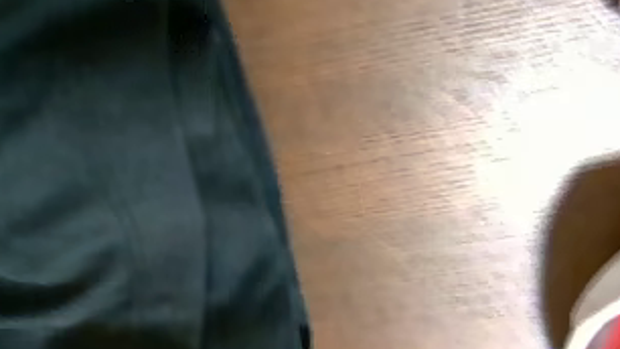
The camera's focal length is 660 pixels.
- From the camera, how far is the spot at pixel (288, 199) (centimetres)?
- Close to 20.7 cm.
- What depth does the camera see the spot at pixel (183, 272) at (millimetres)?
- Roughly 219 mm from the viewpoint.
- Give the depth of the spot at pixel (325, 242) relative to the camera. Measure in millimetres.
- 219 mm, roughly.
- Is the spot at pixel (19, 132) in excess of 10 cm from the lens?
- yes
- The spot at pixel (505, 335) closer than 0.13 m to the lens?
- no
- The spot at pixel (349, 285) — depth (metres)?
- About 0.231 m.
